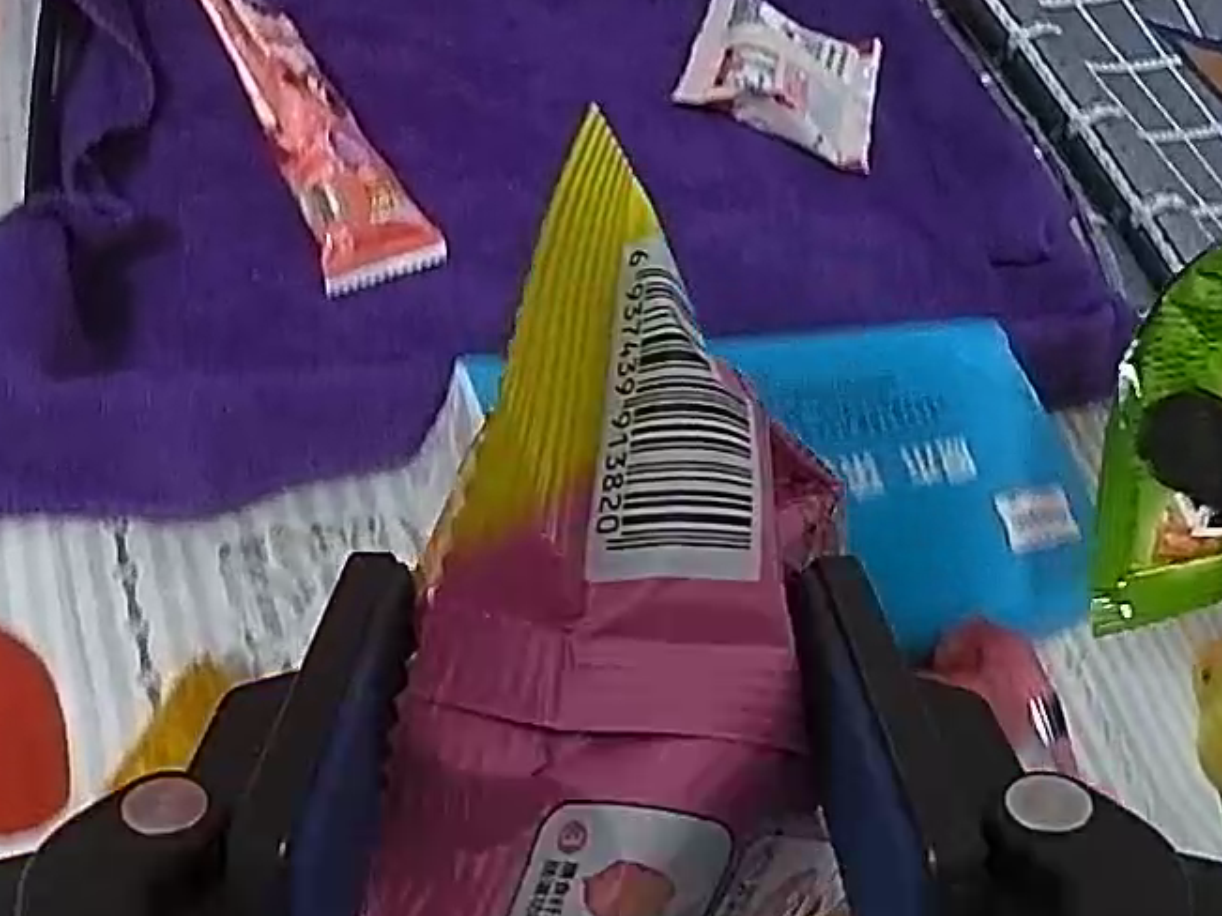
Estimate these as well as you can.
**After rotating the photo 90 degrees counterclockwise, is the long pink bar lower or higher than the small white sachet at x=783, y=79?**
lower

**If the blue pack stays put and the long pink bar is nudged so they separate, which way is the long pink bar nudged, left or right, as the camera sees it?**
left

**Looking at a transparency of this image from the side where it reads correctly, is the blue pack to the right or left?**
right

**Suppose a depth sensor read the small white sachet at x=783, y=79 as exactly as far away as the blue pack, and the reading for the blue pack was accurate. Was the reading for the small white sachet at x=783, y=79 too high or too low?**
too low

